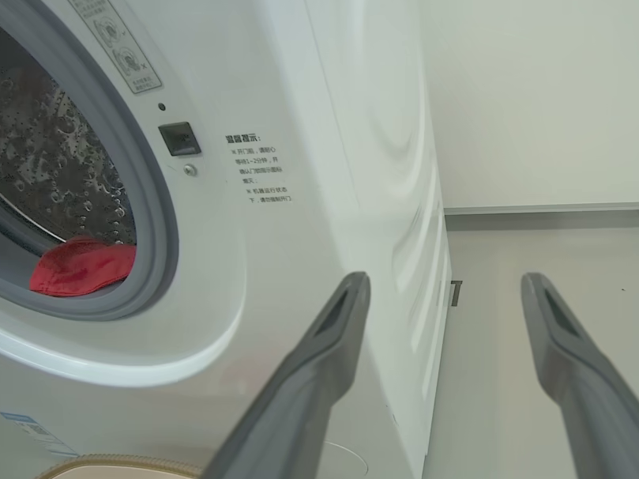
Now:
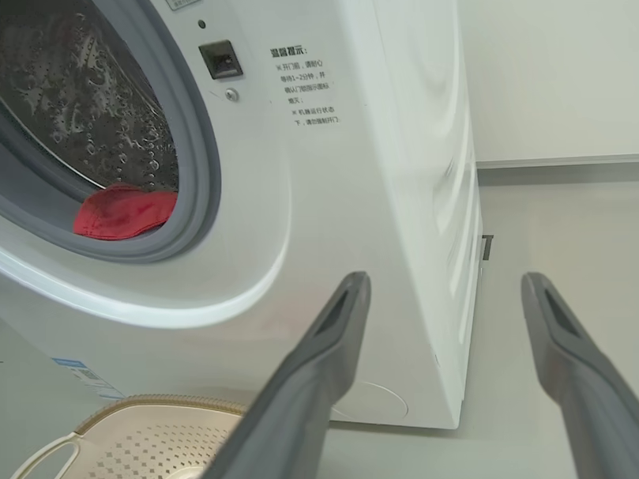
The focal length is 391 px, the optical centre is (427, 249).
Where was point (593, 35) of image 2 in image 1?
[554, 95]
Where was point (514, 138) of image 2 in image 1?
[482, 186]
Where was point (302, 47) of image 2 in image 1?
[255, 135]
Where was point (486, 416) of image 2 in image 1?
[449, 472]
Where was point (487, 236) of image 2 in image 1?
[456, 282]
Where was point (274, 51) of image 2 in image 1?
[229, 138]
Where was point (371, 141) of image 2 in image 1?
[323, 218]
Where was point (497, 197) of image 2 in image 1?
[466, 241]
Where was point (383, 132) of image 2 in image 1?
[336, 208]
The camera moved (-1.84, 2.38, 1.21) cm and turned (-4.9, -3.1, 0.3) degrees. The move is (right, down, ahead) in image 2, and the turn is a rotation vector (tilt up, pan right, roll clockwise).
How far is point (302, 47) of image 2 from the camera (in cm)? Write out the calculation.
Match in image 1: (255, 135)
Lens distortion: small
Corrected for the turn = (255, 135) rotated by (4.9, 3.1, -0.3) degrees = (274, 102)
Parallax in y = 102 − 47 = 55 px
Pixels from centre = 102 − 249 = -147 px
Depth = (focal length × move down − pixels from centre × move ahead) / parallax = (391 × 2.38 − (-147) × 1.21) / 55 = (930.58 − (-177.87)) / 55 = 1108.45 / 55 = 20.2 cm
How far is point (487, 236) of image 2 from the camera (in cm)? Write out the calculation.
Match in image 1: (456, 282)
Lens distortion: small
Corrected for the turn = (456, 282) rotated by (4.9, 3.1, -0.3) degrees = (477, 248)
Parallax in y = 248 − 236 = 12 px
Pixels from centre = 248 − 249 = -1 px
Depth = (focal length × move down − pixels from centre × move ahead) / parallax = (391 × 2.38 − (-1) × 1.21) / 12 = (930.58 − (-1.21)) / 12 = 931.79 / 12 = 77.6 cm
